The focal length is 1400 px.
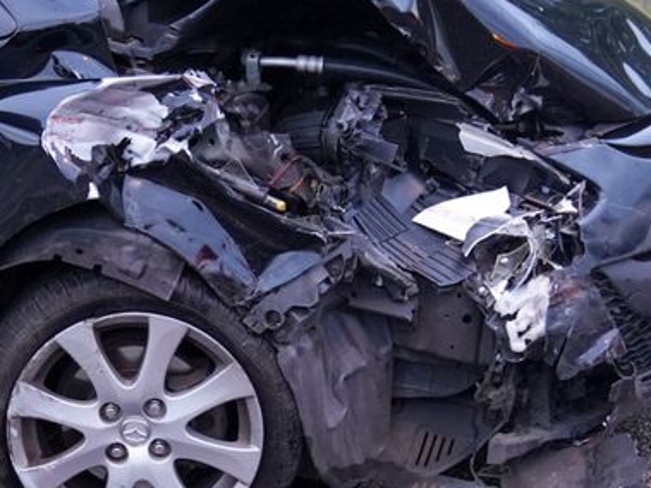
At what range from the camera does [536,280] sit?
3005mm

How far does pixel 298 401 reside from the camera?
3.05m

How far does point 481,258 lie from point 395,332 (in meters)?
0.25

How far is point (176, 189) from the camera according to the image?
298 centimetres

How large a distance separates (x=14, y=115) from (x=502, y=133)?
1125mm

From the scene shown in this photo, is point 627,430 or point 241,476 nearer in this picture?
point 241,476

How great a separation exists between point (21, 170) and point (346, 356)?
0.81 metres

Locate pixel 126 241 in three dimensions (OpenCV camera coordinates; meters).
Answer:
(-0.42, -0.01, 2.95)

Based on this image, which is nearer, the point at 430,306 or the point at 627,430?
the point at 430,306

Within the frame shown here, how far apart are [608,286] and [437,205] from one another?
0.41 m

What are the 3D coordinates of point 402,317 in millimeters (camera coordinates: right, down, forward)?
(165, 157, 3019)

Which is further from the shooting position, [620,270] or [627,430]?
[627,430]

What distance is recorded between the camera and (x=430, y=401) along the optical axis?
10.4 ft

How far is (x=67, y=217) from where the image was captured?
9.80 ft

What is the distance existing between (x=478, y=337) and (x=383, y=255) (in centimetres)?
27

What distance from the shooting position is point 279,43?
11.2 feet

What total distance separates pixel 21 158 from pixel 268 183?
556 mm

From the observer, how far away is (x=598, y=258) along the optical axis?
308cm

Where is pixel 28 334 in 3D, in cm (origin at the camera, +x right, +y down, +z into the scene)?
(-66, 20, 304)

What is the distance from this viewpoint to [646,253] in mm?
3166

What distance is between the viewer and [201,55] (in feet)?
10.9
